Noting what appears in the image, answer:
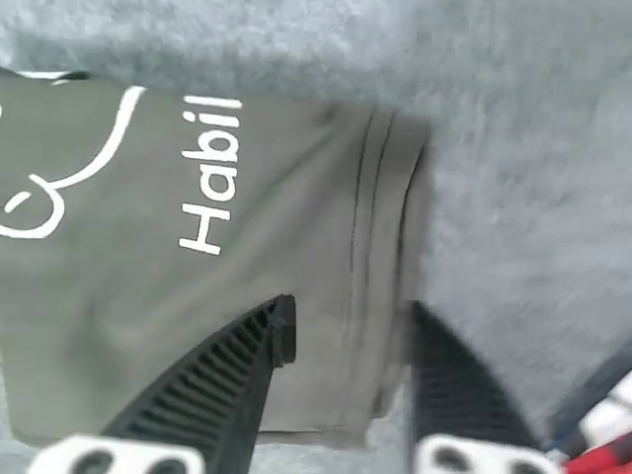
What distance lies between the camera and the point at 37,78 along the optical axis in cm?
17.8

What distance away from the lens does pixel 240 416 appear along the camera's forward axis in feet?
0.297

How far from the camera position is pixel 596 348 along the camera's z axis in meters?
0.213

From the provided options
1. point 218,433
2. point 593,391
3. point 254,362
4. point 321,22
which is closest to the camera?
point 218,433

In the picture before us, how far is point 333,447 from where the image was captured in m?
0.236

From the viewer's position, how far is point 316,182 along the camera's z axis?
0.175 m

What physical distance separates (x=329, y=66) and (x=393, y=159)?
4.4 centimetres

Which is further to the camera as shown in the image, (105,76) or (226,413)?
(105,76)

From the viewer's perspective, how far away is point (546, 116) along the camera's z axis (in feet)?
0.579

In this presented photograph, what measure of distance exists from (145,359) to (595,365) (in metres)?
0.214

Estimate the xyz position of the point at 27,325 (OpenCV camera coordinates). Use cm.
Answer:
(-13.4, 4.3, 21.0)

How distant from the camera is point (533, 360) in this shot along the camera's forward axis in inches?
8.54

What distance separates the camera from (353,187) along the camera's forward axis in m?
0.179

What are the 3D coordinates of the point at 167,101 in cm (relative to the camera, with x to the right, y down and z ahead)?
(-5.7, -5.2, 17.8)

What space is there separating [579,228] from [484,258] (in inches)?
1.60

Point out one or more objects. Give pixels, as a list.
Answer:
- dark shirt (178, 256)

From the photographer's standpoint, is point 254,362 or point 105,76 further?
point 105,76
